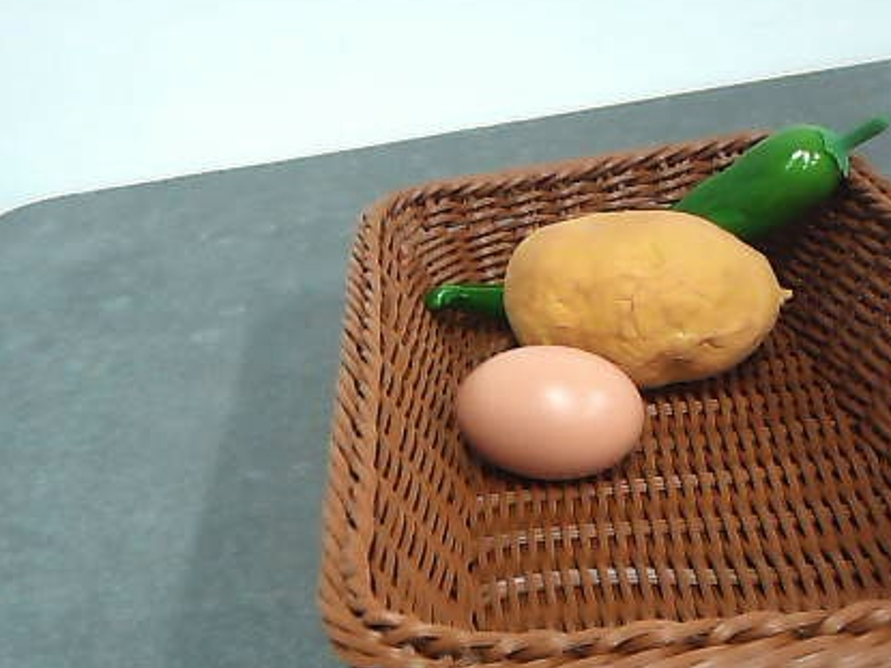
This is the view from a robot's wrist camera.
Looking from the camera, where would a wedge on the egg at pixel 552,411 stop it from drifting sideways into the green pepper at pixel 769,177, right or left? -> right
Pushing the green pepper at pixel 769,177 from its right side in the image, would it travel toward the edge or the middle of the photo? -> the middle
